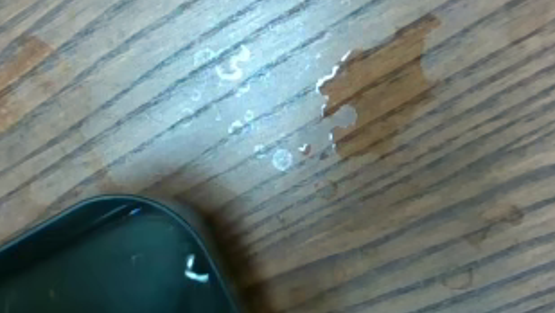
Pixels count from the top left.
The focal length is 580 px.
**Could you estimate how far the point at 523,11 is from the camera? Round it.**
7 inches

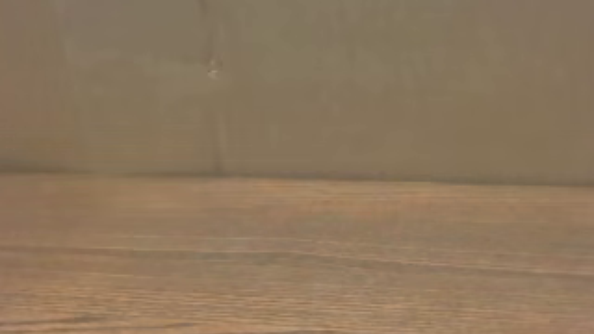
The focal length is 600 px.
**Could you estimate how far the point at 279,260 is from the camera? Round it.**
19 inches

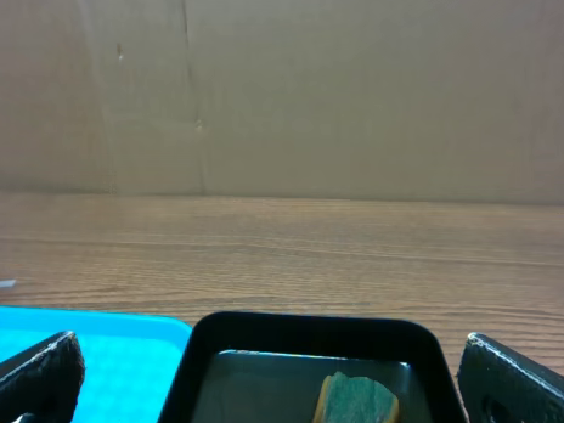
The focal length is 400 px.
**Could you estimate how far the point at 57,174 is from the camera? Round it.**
25 inches

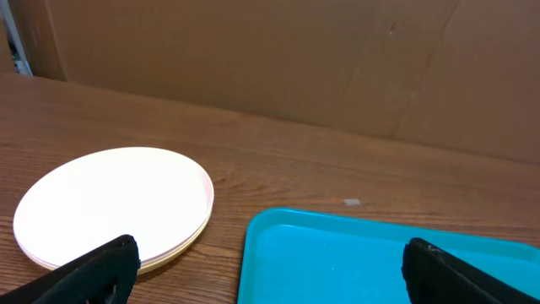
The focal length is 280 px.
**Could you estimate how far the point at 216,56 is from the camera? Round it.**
21 inches

